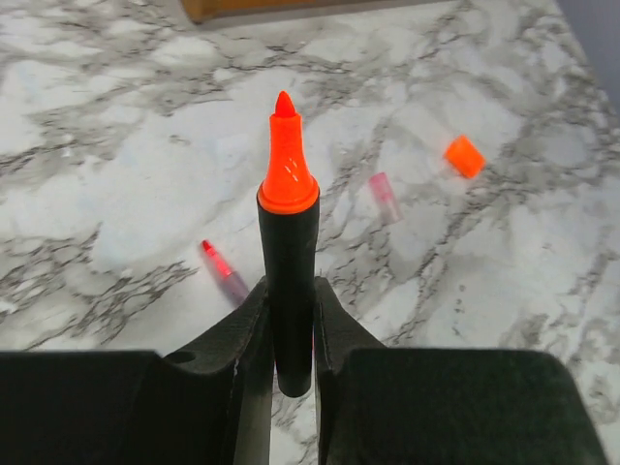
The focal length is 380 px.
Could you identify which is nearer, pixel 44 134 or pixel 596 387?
pixel 44 134

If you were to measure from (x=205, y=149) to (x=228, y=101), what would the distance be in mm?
41

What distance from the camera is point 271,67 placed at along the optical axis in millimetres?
282

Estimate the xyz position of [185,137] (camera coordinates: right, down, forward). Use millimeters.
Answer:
(-82, -64, 242)

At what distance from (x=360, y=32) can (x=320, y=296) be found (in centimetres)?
29.0

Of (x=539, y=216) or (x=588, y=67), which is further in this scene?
(x=588, y=67)

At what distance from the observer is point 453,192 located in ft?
1.081

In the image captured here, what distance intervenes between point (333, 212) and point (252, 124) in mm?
84

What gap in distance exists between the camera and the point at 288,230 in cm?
9.6

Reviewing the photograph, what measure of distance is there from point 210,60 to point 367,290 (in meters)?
0.195

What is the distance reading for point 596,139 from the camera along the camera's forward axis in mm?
450

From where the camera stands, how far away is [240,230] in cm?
24.3

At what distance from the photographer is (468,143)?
1.087 ft

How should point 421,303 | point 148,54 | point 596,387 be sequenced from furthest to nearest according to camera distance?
point 596,387
point 421,303
point 148,54

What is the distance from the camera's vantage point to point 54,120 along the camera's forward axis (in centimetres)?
21.3

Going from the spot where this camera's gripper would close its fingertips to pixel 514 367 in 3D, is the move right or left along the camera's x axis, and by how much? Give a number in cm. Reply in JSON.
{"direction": "right", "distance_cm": 2.5}

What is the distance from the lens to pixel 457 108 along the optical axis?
0.358 meters

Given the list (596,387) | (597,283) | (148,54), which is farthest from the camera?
(597,283)

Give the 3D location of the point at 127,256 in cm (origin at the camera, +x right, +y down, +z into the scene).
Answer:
(-10.4, 1.1, 21.2)

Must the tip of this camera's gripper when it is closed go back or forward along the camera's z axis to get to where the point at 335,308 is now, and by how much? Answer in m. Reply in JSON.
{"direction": "back", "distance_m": 0.040}

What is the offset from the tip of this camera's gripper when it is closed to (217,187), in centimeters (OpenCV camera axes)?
(-5.5, -5.1, 9.4)

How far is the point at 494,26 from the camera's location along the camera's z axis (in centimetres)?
41.8

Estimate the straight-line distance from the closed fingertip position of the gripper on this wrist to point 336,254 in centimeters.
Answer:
12.1

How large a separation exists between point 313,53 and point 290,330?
253mm

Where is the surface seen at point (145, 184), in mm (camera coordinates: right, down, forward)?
(-100, -31, 225)

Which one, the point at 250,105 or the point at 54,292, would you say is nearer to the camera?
the point at 54,292

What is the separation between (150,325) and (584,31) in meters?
0.624
